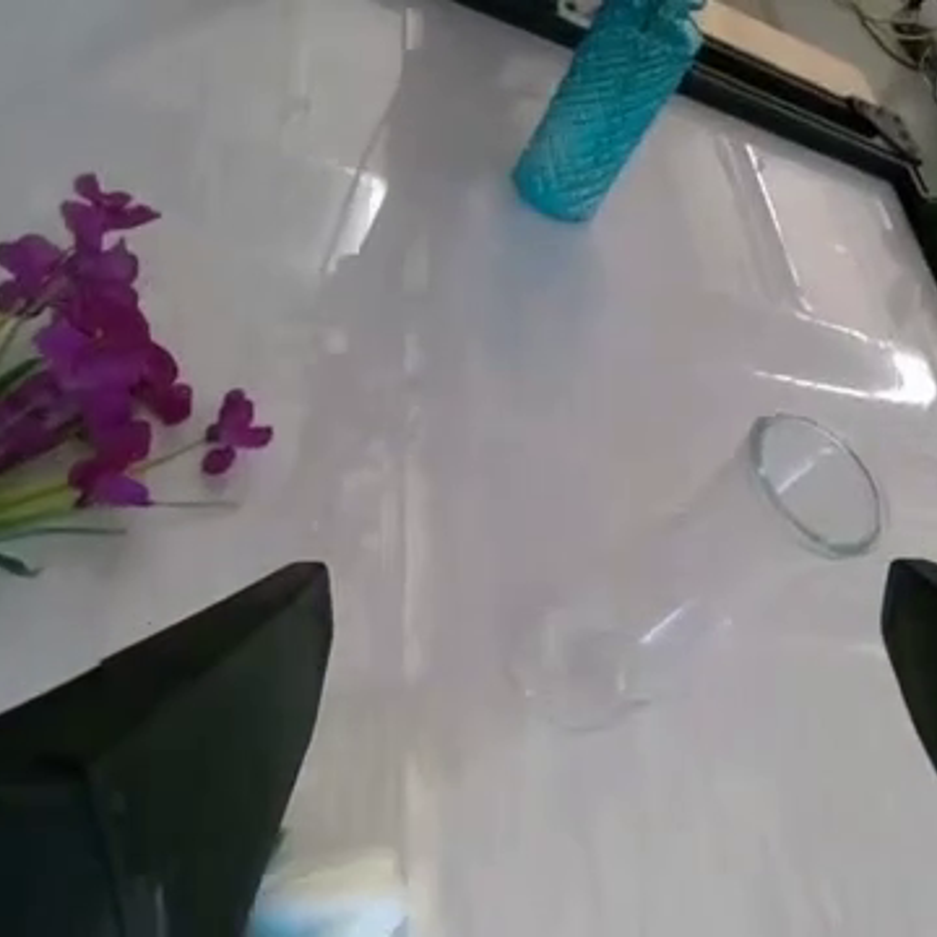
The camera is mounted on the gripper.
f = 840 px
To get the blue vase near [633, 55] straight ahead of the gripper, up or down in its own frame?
up
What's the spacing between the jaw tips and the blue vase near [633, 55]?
0.379 metres
